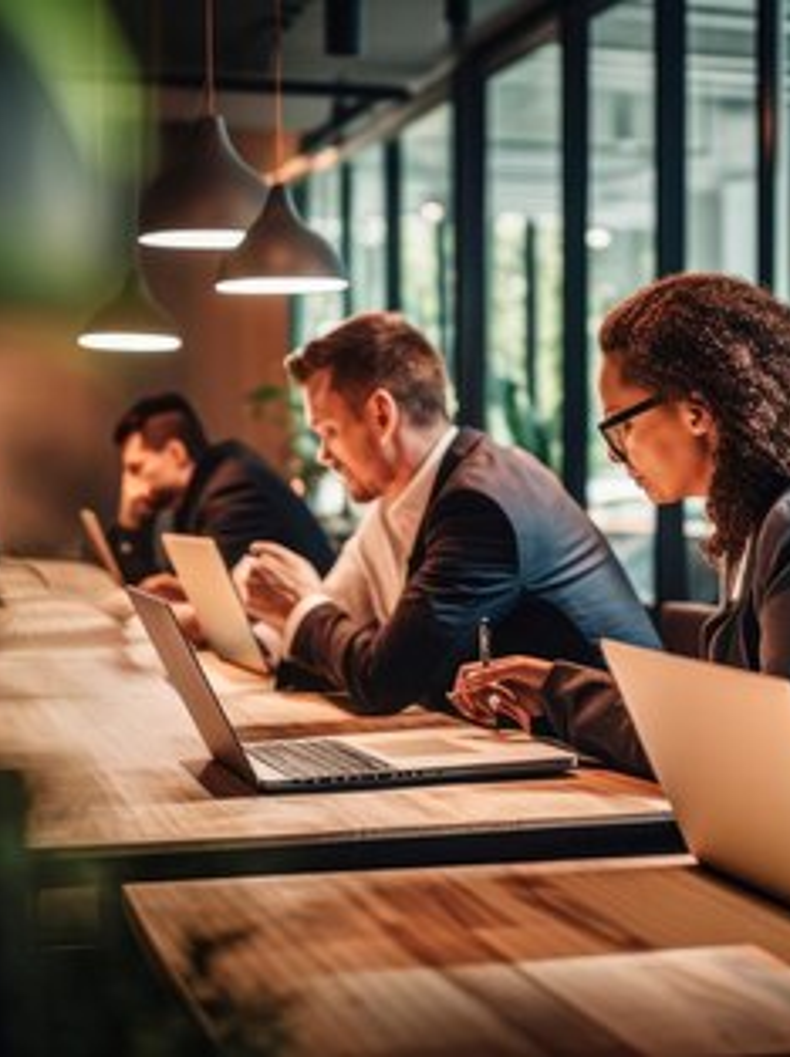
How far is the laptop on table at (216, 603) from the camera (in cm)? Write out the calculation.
Edge pixels: (185, 535), (245, 668)
True size ~ 29.3 cm
Size in the image = sqrt((245 - 185)**2 + (668 - 535)**2) = 146 px
Focal length ~ 2240 px
Depth = focal length * true size / size in the image = 2240 * 29.3 / 146 = 449.5 cm
